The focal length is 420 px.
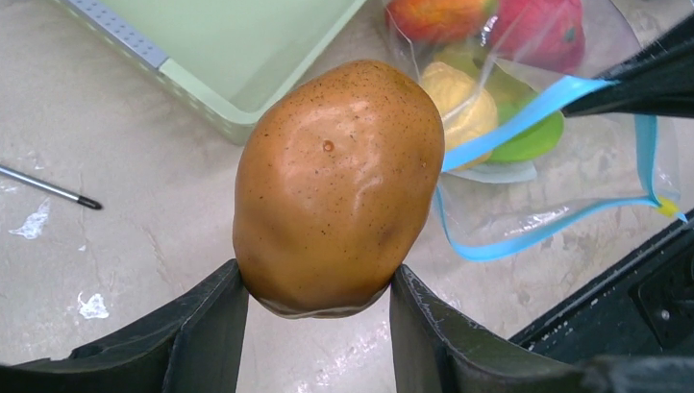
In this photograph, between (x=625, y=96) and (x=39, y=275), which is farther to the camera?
(x=39, y=275)

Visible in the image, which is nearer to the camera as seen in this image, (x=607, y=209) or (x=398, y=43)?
(x=398, y=43)

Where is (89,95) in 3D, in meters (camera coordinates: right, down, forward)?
(-0.190, -0.074, 0.301)

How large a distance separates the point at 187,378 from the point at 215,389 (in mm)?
21

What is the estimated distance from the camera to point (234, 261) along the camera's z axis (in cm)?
13.4

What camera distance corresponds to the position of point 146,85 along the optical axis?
31.5 cm

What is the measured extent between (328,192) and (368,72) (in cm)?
3.9

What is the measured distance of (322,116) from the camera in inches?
4.46

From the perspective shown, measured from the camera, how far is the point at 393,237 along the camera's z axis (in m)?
0.121

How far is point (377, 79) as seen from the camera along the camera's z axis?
0.121 meters

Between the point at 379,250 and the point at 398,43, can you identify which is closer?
the point at 379,250

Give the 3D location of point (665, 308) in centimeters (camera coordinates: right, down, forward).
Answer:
(32.9, 11.6, 42.8)

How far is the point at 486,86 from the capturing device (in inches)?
12.09

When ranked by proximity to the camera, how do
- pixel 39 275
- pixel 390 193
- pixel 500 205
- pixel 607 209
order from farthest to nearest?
pixel 607 209, pixel 500 205, pixel 39 275, pixel 390 193

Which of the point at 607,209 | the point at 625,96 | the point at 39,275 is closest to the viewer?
the point at 625,96

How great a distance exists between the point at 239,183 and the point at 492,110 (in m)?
0.235

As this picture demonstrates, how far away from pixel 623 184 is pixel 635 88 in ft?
0.961

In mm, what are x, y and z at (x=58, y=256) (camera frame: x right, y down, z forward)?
(-197, 41, 276)

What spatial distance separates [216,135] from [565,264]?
13.78 inches

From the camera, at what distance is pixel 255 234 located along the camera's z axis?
11.9cm

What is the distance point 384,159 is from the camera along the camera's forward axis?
0.374 feet

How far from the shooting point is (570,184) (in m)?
0.431

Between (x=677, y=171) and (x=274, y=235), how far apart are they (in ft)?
1.809
